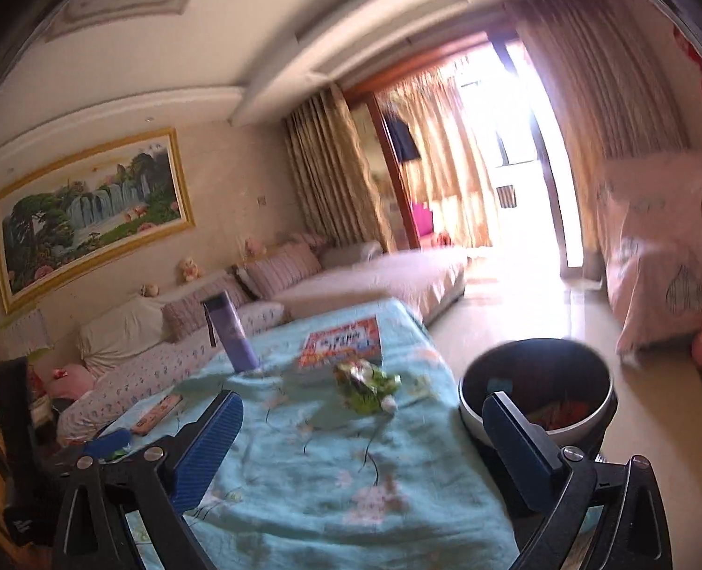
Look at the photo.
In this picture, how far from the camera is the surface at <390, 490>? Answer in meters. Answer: 0.23
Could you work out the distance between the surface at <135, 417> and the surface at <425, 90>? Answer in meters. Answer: 3.70
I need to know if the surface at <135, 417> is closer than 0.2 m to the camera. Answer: no
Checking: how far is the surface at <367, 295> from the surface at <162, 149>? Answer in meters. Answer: 2.42
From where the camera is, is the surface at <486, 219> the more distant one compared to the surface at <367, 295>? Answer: yes
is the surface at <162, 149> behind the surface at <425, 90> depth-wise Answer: no
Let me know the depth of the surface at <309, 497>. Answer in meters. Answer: 0.24
